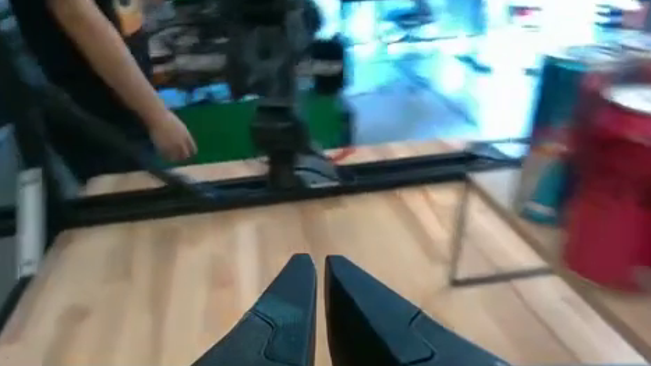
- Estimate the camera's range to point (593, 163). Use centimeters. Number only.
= 29.4
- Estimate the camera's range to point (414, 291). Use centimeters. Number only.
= 53.6
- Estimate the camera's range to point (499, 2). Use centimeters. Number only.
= 440.1
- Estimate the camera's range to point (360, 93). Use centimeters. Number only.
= 401.9
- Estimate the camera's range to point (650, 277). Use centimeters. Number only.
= 30.2
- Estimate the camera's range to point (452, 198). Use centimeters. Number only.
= 72.6
